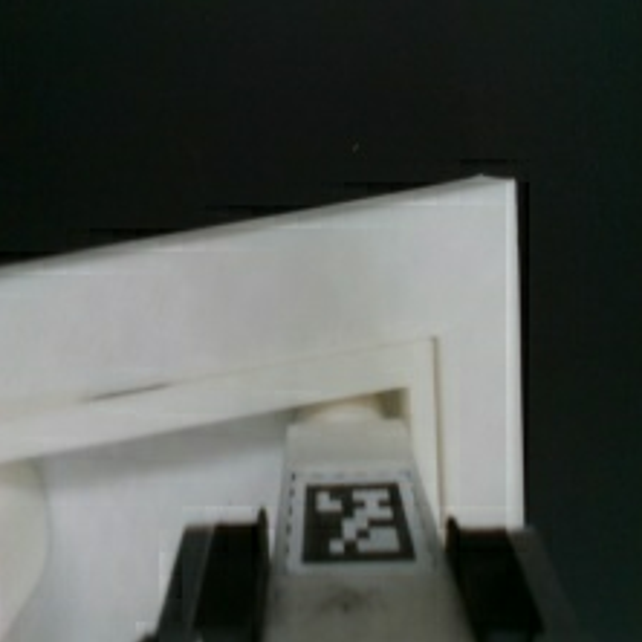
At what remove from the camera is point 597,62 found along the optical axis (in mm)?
136

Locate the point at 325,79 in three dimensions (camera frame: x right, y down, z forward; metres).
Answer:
(0.001, -0.041, 0.139)

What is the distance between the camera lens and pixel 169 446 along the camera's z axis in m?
0.150

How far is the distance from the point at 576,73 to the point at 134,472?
0.155 metres

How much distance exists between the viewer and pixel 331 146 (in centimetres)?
14.1

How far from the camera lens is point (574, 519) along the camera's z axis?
0.152 metres

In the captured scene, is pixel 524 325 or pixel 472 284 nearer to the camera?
pixel 472 284

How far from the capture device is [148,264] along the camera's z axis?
0.118 meters

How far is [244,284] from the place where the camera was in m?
0.118

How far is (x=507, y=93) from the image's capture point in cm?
13.8

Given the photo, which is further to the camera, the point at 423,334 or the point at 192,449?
the point at 192,449

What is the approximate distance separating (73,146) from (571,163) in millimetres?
153

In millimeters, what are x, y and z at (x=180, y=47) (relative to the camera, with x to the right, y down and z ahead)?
(-42, -47, 139)

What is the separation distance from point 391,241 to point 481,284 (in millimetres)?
24

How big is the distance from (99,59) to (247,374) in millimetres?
74

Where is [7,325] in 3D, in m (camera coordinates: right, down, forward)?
(-0.082, 0.001, 0.121)

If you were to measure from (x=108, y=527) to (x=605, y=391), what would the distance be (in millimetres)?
165

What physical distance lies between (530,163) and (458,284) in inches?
1.69

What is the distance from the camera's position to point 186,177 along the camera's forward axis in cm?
14.3

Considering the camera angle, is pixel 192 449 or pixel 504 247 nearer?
pixel 504 247

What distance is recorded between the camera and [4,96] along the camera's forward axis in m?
0.142
